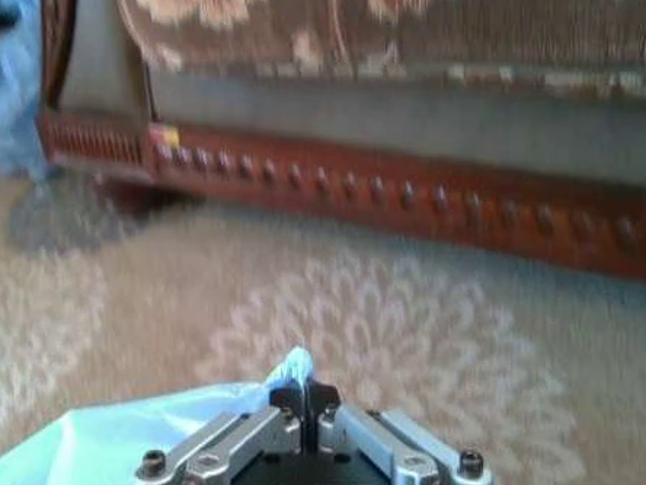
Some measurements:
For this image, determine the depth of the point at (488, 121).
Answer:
22 inches
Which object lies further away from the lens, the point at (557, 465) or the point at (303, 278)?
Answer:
the point at (303, 278)
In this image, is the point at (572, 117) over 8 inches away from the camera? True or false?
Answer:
true
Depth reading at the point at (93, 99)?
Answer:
29 inches
